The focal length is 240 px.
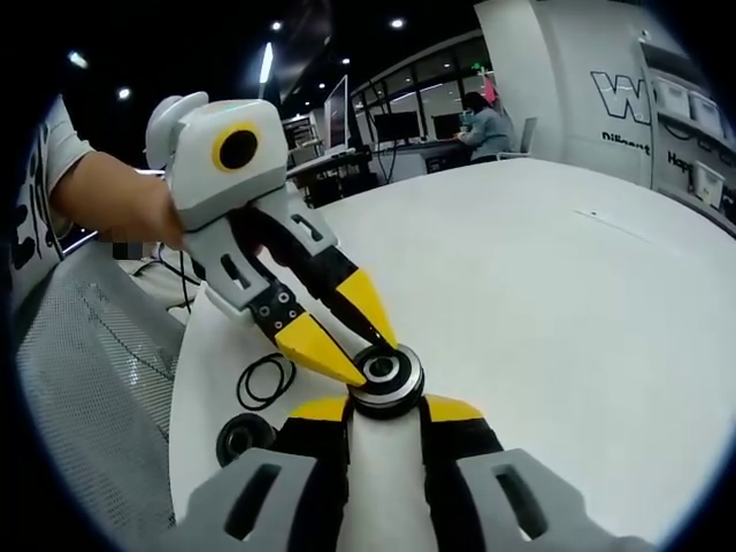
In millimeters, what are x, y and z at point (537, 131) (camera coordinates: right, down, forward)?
(1348, -1279, 1449)

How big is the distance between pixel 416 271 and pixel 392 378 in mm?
133

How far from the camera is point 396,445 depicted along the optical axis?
0.333 feet

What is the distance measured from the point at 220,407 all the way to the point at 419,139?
118.31 inches

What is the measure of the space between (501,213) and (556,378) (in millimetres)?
277

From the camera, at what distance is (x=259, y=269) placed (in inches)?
4.70

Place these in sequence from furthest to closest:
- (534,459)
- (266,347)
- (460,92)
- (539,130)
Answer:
(460,92) > (539,130) > (266,347) > (534,459)

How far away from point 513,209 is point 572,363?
0.28m

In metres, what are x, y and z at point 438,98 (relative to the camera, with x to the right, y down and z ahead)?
(0.937, -2.911, 2.971)

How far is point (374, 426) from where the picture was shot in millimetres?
113

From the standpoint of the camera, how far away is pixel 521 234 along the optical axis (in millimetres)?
254

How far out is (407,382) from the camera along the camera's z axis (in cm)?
11.4

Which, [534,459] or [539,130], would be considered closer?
[534,459]

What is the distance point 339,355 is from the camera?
0.11 meters

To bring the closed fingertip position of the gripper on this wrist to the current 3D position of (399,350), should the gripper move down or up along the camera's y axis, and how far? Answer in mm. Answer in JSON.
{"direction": "up", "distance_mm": 24}

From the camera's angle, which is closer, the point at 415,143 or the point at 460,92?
the point at 415,143

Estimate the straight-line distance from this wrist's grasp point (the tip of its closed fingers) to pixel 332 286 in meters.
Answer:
0.07

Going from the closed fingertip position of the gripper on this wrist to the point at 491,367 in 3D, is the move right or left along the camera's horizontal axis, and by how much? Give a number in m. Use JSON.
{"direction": "right", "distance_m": 0.063}

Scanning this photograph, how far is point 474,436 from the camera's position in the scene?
7.0 cm

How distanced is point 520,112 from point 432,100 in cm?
212.2

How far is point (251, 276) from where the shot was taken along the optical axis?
0.11 m

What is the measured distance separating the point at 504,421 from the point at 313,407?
0.308 ft

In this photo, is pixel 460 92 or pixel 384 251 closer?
pixel 384 251

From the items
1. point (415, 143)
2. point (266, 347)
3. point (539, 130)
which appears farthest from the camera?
point (415, 143)

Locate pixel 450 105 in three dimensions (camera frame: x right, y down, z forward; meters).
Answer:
(1.085, -2.715, 2.905)

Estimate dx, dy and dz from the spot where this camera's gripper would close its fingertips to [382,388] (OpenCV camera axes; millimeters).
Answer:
(-3, -8, -12)

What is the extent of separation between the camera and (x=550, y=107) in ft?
4.18
